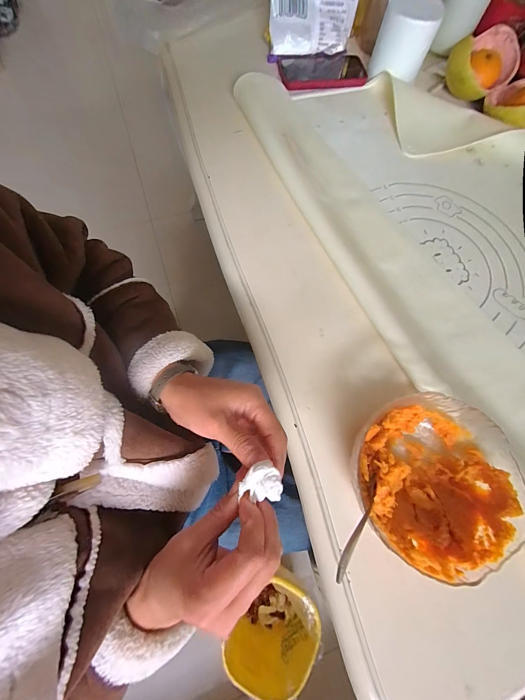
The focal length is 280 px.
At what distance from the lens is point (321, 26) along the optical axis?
50.3 cm

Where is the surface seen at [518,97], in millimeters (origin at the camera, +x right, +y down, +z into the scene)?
(423, -419, 457)

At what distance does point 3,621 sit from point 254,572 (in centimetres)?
14.1

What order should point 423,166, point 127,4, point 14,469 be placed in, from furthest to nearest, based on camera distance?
point 127,4
point 423,166
point 14,469

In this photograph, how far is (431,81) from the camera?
539 mm

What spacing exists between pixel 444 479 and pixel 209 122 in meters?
0.648

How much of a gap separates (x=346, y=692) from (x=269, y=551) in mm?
1539

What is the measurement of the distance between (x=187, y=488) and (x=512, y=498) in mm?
307

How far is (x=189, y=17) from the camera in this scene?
50.0 centimetres

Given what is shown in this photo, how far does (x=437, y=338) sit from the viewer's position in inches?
14.87

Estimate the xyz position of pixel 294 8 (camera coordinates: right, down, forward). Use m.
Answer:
(0.056, -0.602, 0.483)

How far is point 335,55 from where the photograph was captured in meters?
0.538

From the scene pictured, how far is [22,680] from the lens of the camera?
0.554 ft

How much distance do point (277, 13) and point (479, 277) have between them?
57.1 cm

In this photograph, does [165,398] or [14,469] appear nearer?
[14,469]

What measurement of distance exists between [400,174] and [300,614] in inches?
38.29

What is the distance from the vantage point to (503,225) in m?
0.444

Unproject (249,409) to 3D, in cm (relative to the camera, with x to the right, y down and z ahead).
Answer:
(-1.2, 5.2, 25.0)

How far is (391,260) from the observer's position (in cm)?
41.1

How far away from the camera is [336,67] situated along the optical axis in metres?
0.554

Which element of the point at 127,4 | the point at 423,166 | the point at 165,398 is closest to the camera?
the point at 165,398

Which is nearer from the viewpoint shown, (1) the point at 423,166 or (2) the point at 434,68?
(1) the point at 423,166

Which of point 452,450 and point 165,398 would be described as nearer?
point 165,398
